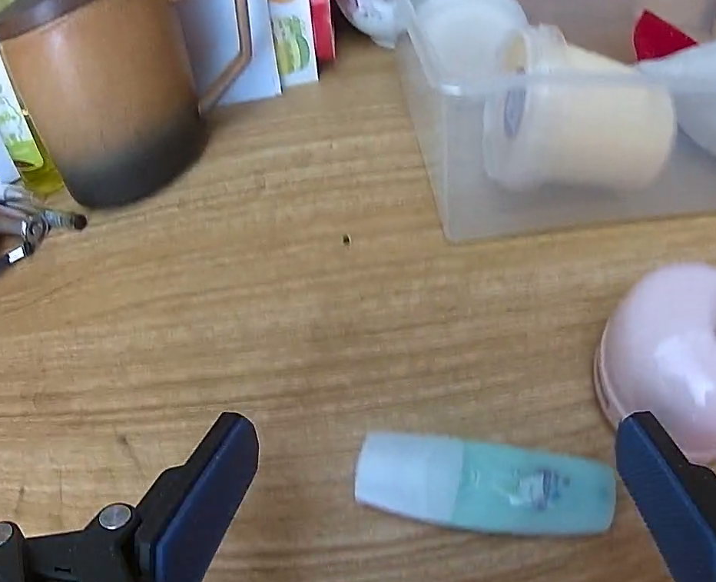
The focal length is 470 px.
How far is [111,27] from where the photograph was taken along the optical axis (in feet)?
0.492

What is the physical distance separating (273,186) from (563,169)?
127 millimetres

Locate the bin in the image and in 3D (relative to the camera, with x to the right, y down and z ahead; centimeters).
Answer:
[631, 207], at (11.1, -3.5, 16.8)

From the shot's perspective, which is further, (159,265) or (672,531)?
(159,265)

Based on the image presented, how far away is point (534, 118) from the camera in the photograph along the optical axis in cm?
13.1

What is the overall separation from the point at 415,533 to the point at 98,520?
0.083 meters

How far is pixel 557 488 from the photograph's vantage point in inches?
4.23

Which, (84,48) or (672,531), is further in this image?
(84,48)

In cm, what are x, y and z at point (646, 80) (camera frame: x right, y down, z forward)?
(8.8, -6.7, 11.6)

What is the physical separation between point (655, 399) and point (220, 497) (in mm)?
107

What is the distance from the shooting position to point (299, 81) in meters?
0.269

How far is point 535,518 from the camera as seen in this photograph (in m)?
0.106

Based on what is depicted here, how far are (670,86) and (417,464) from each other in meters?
0.140

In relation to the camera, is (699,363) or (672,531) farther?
(699,363)

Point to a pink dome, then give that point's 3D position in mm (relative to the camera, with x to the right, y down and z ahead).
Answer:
(700,360), at (86, 18, 95)

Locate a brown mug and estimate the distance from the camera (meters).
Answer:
(108, 76), 0.164 meters

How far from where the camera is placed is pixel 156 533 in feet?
0.223

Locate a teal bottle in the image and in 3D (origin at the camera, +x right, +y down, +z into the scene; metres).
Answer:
(492, 491), at (0.033, 0.052, 0.109)

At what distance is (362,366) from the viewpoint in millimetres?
152

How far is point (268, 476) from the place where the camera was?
0.435ft

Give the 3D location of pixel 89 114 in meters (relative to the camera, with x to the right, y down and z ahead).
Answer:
(-0.120, -0.074, 0.171)
